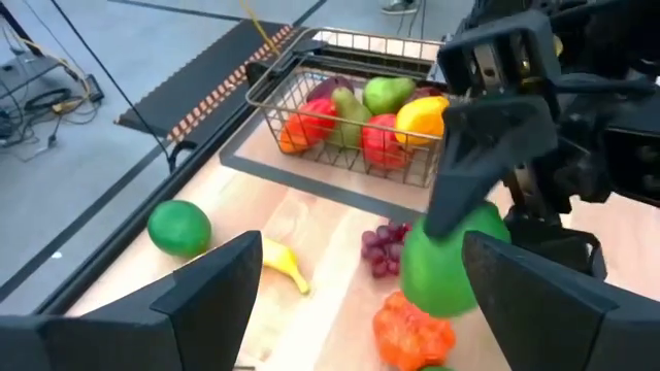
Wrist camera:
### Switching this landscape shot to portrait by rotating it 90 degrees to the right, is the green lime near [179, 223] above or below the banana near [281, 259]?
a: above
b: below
a

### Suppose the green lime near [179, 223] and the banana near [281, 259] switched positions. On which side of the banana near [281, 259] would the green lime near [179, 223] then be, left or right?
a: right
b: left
a

